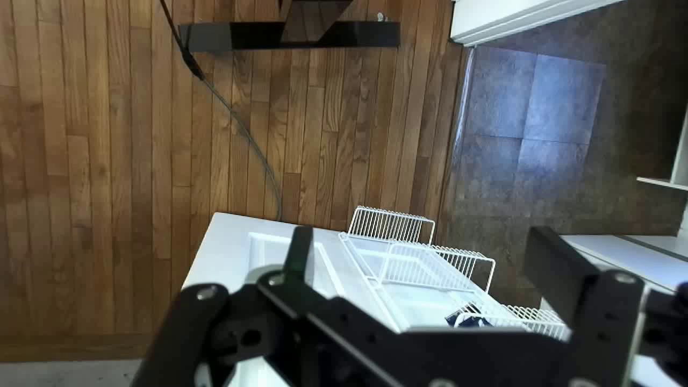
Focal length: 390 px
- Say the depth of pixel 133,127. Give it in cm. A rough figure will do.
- 123 centimeters, roughly.
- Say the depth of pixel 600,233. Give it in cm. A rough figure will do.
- 166 centimeters, roughly.
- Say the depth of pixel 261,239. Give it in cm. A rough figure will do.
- 116 centimeters, roughly.
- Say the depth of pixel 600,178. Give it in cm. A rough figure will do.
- 161 centimeters, roughly.
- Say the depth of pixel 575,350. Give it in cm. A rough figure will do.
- 8 centimeters, roughly.
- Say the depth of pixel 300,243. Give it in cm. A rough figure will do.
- 14 centimeters, roughly.
